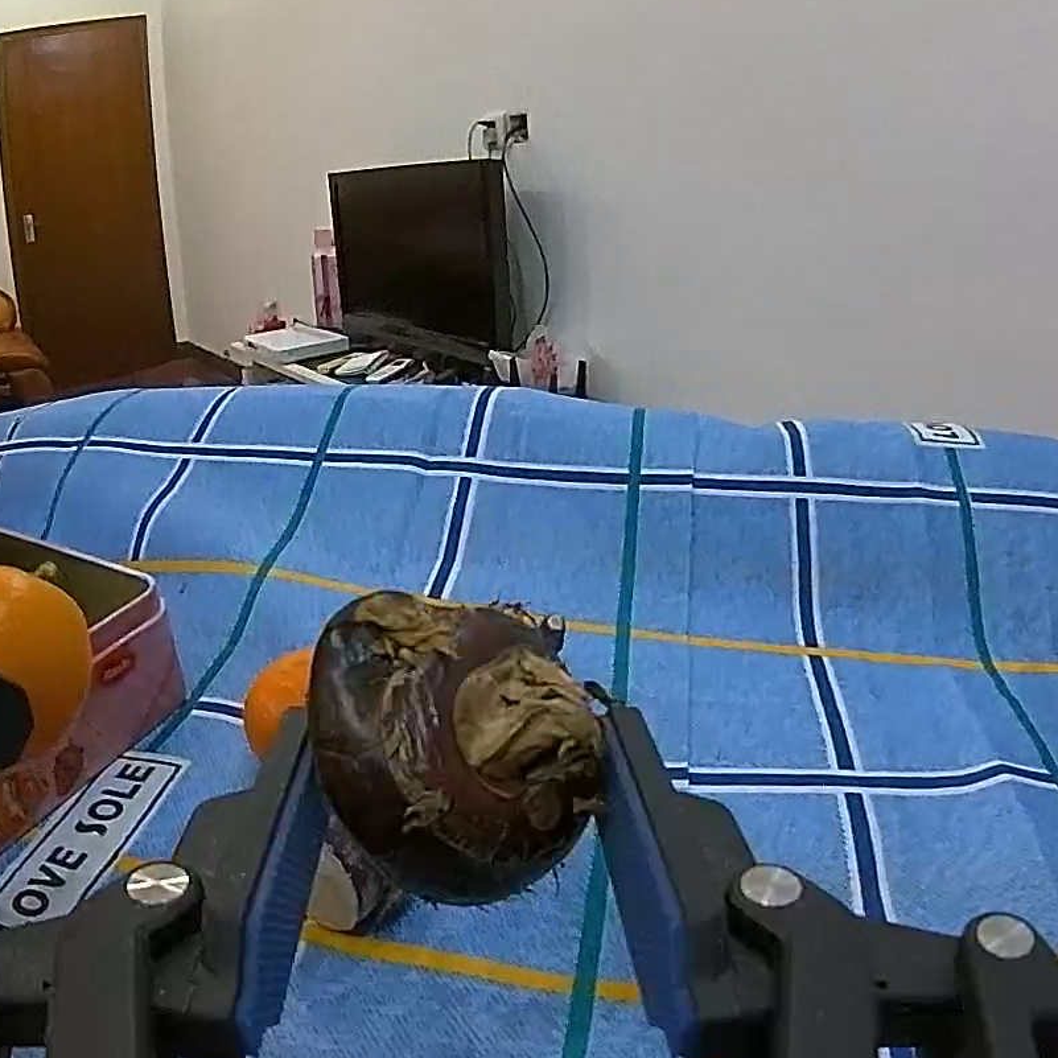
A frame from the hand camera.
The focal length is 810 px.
Turned a quarter turn counterclockwise, would the small orange fruit seen at x=1, y=621 sit above the dark fruit seen at x=457, y=745 in the picture?
No.
Hauling the dark fruit seen at x=457, y=745 over to the small orange fruit seen at x=1, y=621, which side of the dark fruit seen at x=457, y=745 is the trailing side, right or left?
Right.
